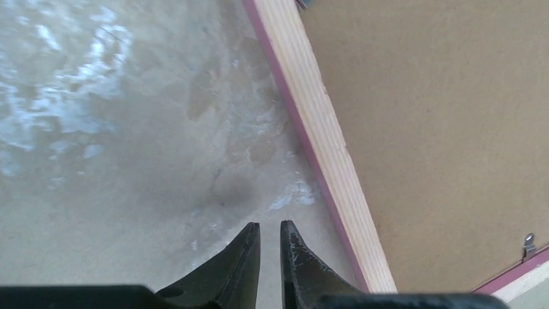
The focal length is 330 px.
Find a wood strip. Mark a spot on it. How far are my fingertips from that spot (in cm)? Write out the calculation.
Where the fingertips would meet: pixel (271, 228), depth ~ 14.8 cm
Wood strip: pixel (296, 49), depth ~ 14.1 cm
Forward = object depth - fingertip depth = 14.1 - 14.8 = -0.7 cm
Right of the fingertips ~ 1.1 cm
Down from the fingertips ~ -7.8 cm
Total distance = sqrt(forward**2 + right**2 + down**2) = sqrt((-0.7)**2 + 1.1**2 + (-7.8)**2) = 7.9 cm
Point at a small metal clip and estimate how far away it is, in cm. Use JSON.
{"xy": [529, 247], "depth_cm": 23.5}
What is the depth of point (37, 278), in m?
0.151
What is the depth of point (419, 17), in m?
0.160
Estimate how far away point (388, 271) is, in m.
0.196
